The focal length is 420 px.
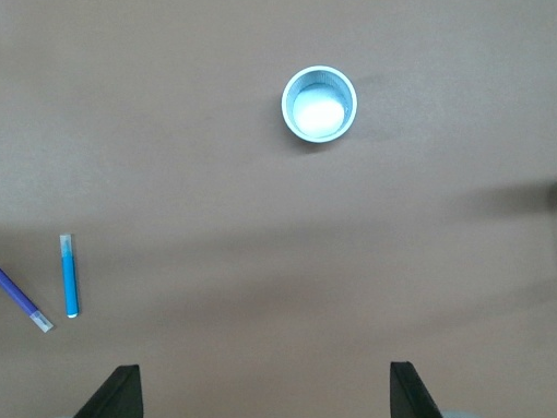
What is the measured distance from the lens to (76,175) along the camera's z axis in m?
0.651

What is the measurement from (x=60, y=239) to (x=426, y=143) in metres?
0.570

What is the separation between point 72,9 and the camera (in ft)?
2.043

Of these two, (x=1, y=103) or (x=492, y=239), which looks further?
(x=1, y=103)

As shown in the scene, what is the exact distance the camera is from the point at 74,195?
0.656 meters

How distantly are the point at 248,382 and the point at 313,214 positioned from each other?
0.286m

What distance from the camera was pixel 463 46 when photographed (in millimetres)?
568

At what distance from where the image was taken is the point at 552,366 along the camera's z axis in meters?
0.604

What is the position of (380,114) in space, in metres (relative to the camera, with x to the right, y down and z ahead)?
(0.144, -0.134, 0.591)

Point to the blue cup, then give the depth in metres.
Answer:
(319, 104), 0.595 metres

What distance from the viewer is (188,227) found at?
0.642 m

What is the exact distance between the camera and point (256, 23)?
0.596 m

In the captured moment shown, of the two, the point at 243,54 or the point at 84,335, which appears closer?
the point at 243,54

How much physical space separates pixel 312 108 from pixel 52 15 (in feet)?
1.321

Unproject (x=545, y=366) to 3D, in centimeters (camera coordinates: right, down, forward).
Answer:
(39.8, 23.4, 60.5)

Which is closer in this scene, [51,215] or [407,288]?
[407,288]

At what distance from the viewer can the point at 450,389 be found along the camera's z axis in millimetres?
625

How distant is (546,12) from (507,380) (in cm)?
52.5
